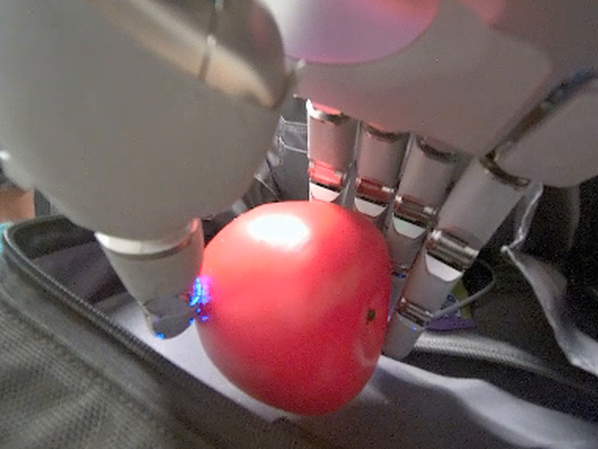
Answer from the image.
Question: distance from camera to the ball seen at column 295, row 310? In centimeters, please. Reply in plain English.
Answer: The distance between the lens and the ball seen at column 295, row 310 is 10.7cm.

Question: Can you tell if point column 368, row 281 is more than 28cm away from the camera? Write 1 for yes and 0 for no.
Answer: 0

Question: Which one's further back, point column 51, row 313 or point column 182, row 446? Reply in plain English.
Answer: Out of point column 51, row 313 and point column 182, row 446, the one further from the camera is point column 51, row 313.

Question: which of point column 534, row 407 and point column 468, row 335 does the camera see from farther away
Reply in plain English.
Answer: Given point column 534, row 407 and point column 468, row 335, the farther one from the lens is point column 468, row 335.

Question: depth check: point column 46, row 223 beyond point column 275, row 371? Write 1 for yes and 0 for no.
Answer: 1

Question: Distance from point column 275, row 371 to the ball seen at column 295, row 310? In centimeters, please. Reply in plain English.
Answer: A string stretched from the ball seen at column 295, row 310 to point column 275, row 371 would measure 2.0cm.

